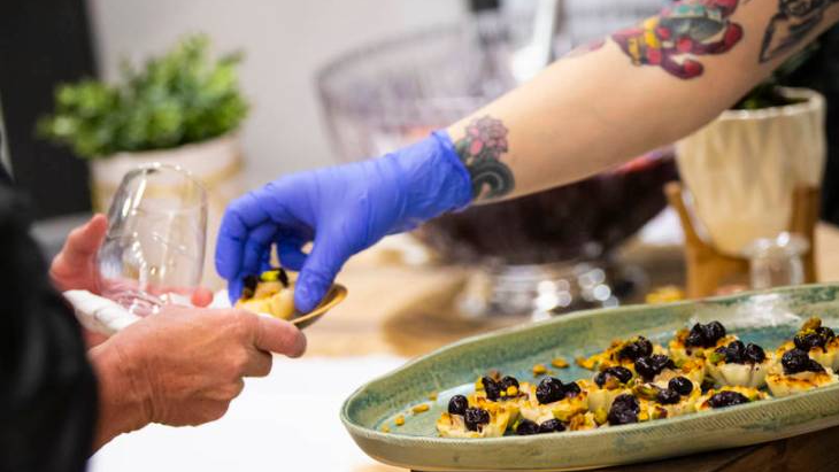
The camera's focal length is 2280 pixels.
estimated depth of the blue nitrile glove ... 1.7 metres
